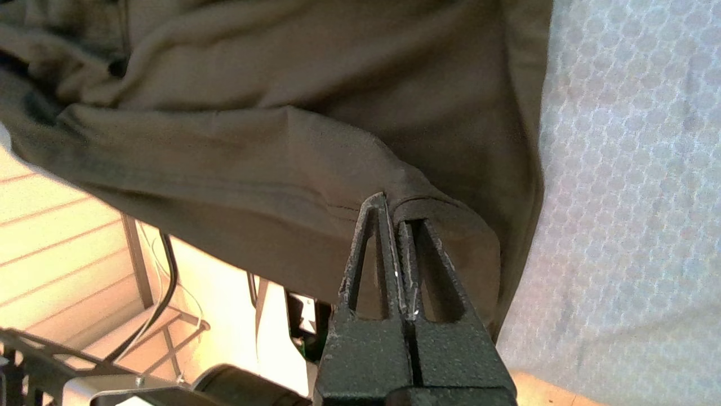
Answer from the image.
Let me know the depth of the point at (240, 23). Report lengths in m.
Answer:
About 0.22 meters.
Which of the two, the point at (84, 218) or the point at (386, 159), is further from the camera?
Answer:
The point at (84, 218).
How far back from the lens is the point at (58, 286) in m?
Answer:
About 1.30 meters.
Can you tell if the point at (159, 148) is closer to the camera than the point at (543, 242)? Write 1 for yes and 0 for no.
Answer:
0
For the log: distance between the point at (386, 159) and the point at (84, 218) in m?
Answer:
About 1.58 meters.
